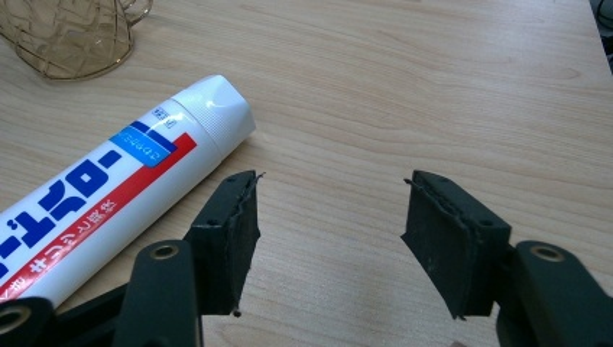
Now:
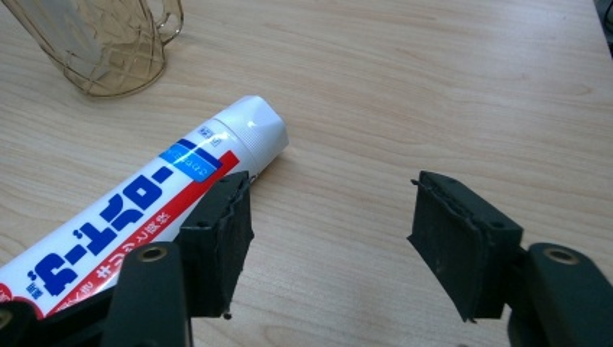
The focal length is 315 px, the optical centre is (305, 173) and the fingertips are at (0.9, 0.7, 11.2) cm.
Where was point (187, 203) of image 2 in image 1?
[136, 189]
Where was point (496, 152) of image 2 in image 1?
[479, 138]
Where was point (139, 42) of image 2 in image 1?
[100, 21]
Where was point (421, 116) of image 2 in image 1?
[401, 100]
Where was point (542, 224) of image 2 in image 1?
[526, 213]
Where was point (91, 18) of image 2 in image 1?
out of view
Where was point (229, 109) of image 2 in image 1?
[188, 89]
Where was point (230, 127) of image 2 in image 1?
[187, 108]
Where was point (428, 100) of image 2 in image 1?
[409, 84]
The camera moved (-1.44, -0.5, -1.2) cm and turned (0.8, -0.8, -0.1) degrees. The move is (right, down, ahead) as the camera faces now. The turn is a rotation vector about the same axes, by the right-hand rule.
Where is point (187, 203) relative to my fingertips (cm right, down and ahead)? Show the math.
Same point in image 1: (136, 189)
Lens distortion: small
Without the rotation = (136, 189) rotated by (-0.8, 0.8, 0.1) degrees = (141, 193)
Parallax in x = 141 - 187 = -46 px
Pixels from centre = 141 - 305 = -164 px
Depth = (focal length * move right - pixels from centre * move ahead) / parallax = (315 * (-1.44) - (-164) * (-1.2)) / (-46) = (-453.6 - 196.8) / (-46) = -650.4 / (-46) = 14.1 cm
Right of the camera = (x - centre x) * depth / focal length = (187 - 305) * 14.1 / 315 = -5.3 cm
Down from the camera = (y - centre y) * depth / focal length = (203 - 173) * 14.1 / 315 = 1.3 cm
Offset = (right, down, depth) - fingertips = (-5.3, 1.3, 14.1) - (0.9, 0.7, 11.2) = (-6.2, 0.6, 2.9) cm
Between the fingers? no
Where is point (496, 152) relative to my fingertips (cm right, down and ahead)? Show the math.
Same point in image 1: (479, 138)
Lens distortion: small, but the point shifts too little to triangulate reliably
Depth by eye: about 19.1 cm
Right of the camera = (x - centre x) * depth / focal length = (496 - 305) * 19.1 / 315 = 11.6 cm
Down from the camera = (y - centre y) * depth / focal length = (152 - 173) * 19.1 / 315 = -1.3 cm
Offset = (right, down, depth) - fingertips = (11.6, -1.3, 19.1) - (0.9, 0.7, 11.2) = (10.7, -2.0, 7.9) cm
Between the fingers? no
